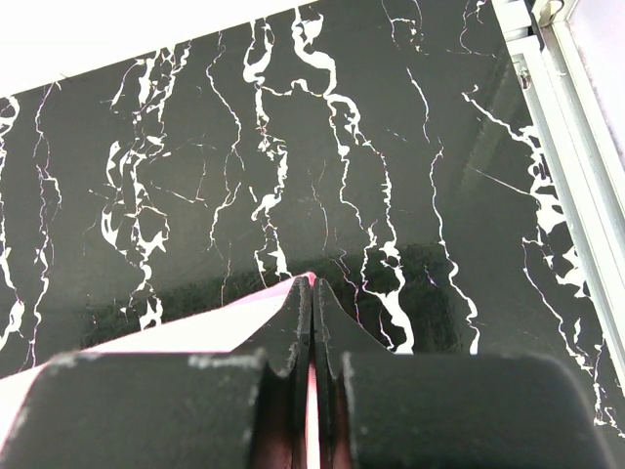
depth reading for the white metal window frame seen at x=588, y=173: 25 centimeters
